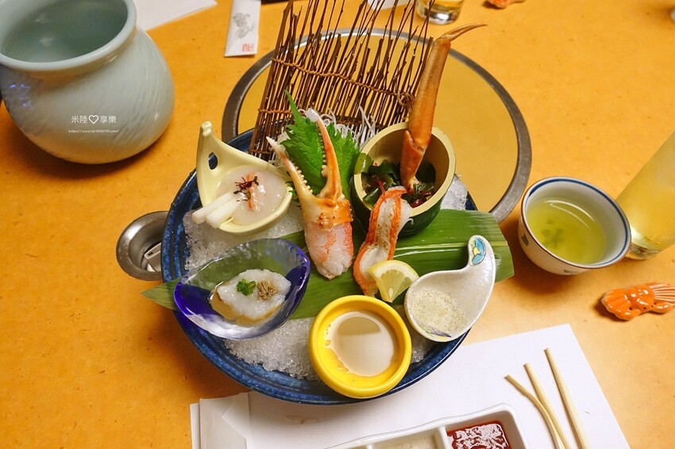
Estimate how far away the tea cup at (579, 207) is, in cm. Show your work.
Edges: (517, 226), (629, 226)
Actual span ≈ 9.6 cm
Apparent span = 629 - 517 = 112 px
Focal length ≈ 450 px
Depth = focal length * actual span / apparent span = 450 * 9.6 / 112 = 38.6 cm
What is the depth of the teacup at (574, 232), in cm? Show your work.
Edges: (518, 227), (630, 227)
Actual span ≈ 9.6 cm
Apparent span = 630 - 518 = 112 px
Depth = focal length * actual span / apparent span = 450 * 9.6 / 112 = 38.6 cm
